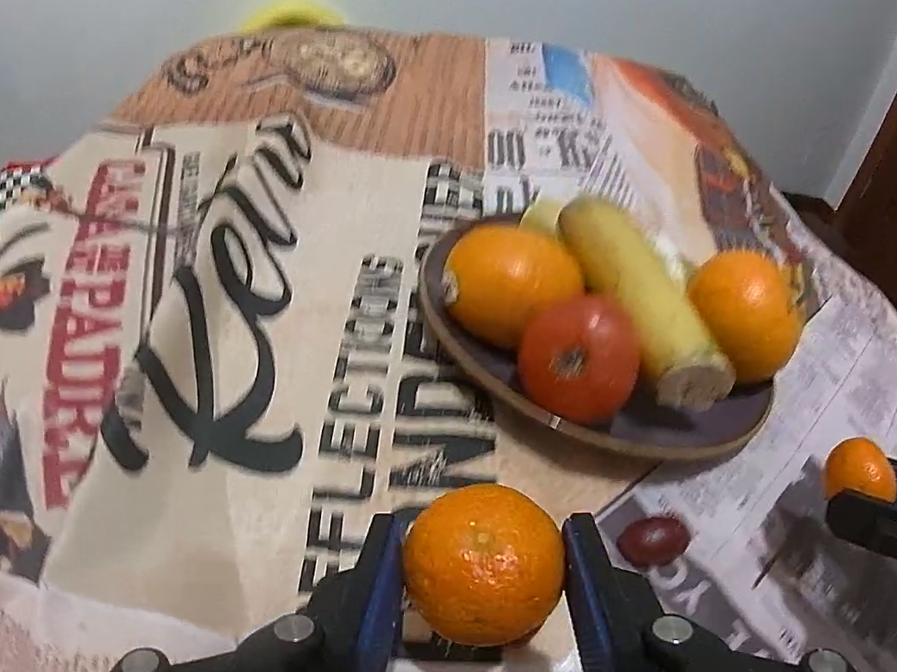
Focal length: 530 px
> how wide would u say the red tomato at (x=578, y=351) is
4.6 centimeters
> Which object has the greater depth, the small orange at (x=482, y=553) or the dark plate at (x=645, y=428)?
the dark plate
